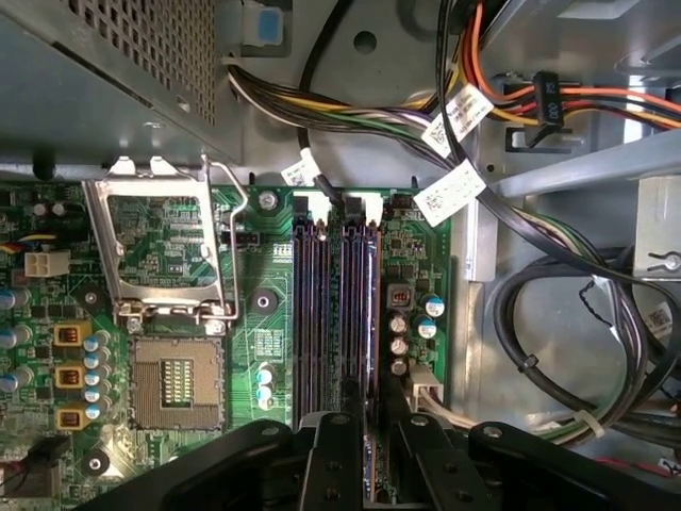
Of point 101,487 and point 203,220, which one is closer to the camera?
point 203,220

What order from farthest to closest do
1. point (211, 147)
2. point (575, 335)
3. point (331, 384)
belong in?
point (575, 335) > point (331, 384) > point (211, 147)

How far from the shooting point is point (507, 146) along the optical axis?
0.18 metres

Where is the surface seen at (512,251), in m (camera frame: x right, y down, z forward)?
(0.079, -0.004, 0.195)

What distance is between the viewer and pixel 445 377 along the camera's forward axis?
0.628 ft

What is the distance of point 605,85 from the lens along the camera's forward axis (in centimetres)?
17.9

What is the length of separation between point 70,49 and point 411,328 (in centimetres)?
14.9

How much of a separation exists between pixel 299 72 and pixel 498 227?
113 mm

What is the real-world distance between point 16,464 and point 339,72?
0.23 m

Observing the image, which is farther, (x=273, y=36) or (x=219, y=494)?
(x=273, y=36)

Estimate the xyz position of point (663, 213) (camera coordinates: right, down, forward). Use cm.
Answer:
(10.7, -1.5, 13.8)

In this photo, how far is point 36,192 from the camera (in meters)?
0.18

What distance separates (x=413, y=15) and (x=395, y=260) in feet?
0.36

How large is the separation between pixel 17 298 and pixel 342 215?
0.467 ft

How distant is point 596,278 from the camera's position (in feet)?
0.50

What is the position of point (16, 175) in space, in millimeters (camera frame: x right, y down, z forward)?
(-145, -38, 185)

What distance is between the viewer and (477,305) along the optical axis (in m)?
0.20

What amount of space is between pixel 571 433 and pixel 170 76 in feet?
0.52

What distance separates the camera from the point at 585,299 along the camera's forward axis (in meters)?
0.19

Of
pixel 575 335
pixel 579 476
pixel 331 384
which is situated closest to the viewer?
pixel 579 476

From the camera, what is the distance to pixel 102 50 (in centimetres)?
7.6

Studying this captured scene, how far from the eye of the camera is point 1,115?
0.10 m

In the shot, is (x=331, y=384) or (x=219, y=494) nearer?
(x=219, y=494)
